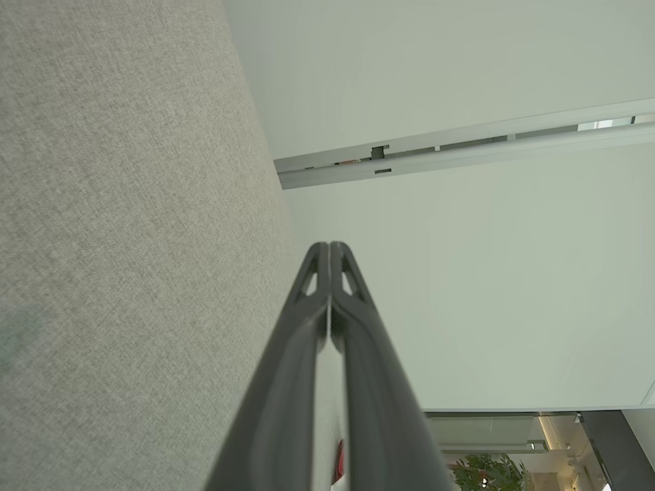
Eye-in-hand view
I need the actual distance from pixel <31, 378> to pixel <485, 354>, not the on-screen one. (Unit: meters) 1.069 meters
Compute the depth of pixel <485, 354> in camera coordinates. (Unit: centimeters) The depth is 98.2 centimeters.
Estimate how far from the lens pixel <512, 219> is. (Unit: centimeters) Estimated at 71.6 centimeters.
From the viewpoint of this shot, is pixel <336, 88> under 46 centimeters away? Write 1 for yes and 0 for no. 0
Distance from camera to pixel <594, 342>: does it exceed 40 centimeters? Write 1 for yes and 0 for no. 1
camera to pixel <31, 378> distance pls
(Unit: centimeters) 12.4 centimeters.
